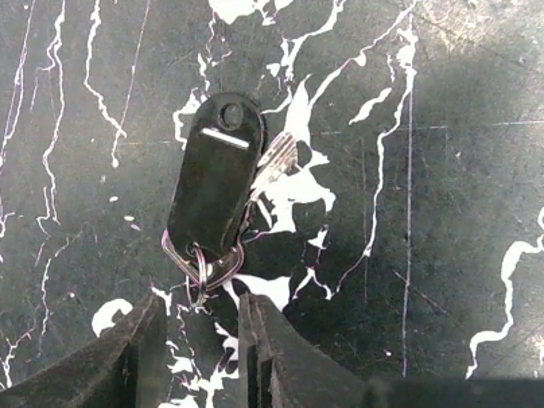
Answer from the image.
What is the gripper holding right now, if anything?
Nothing
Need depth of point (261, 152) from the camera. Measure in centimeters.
14.5
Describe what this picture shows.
A metal key and a dark plastic tag on a ring lie on a black, marble-patterned surface with white veins, with two dark gripper fingers reaching in from the bottom edge.
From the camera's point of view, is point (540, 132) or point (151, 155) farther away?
point (151, 155)
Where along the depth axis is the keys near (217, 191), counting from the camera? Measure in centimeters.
14.8
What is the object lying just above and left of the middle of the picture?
A key with a dark plastic tag
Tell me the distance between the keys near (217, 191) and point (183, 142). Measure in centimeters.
1.9
